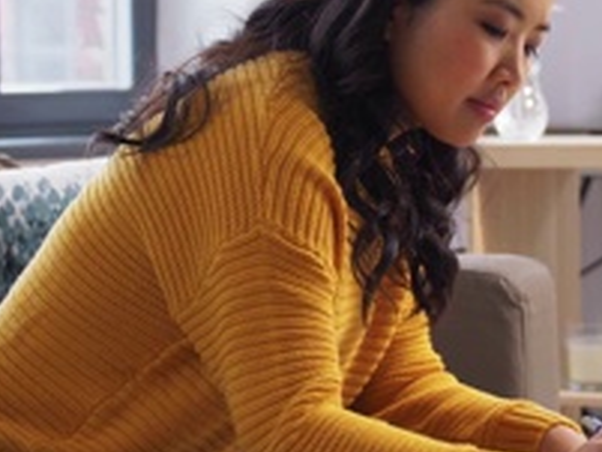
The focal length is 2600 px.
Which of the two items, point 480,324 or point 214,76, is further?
point 480,324

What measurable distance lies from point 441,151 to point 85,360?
0.38 m

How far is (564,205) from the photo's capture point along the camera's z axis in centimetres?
413

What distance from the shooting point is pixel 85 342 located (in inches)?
88.1

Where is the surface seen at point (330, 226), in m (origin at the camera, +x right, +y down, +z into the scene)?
(0.02, 0.00, 2.13)

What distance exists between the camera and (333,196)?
214 centimetres

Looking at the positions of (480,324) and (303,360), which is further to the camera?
(480,324)

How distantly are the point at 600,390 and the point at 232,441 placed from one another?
1.83 m

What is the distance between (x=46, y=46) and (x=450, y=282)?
2837 millimetres

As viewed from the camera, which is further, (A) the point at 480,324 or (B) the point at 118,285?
(A) the point at 480,324

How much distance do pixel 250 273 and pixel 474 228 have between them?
6.81 ft

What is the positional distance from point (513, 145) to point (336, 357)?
1.96 meters

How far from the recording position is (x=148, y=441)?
88.8 inches

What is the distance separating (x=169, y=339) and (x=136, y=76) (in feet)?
10.0

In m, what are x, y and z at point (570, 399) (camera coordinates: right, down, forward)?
(0.42, 0.27, 4.04)

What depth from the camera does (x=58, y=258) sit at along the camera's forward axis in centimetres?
225

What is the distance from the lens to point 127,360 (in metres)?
2.24

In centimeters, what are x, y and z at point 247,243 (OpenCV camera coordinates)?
(-4, 1, 209)

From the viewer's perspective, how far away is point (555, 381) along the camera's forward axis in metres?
3.17

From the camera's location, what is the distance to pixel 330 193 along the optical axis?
2133 millimetres

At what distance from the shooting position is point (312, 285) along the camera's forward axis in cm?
209
